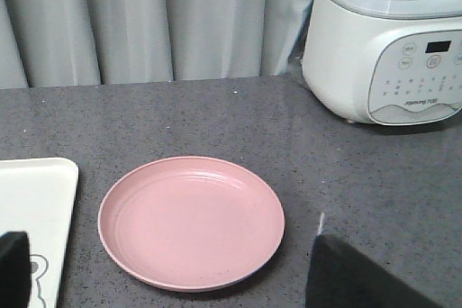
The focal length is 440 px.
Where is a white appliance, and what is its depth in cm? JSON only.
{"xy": [383, 59], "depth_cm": 56.2}
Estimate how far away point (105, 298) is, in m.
0.430
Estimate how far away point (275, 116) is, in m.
0.691
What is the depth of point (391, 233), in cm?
48.9
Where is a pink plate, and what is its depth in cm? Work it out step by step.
Location: (188, 222)
Opposite edges: (98, 223), (284, 223)
Span in pixels = 284 - 98 = 186 px
True span ~ 19.6 cm
Depth = focal length * true span / span in pixels = 440 * 19.6 / 186 = 46.4 cm
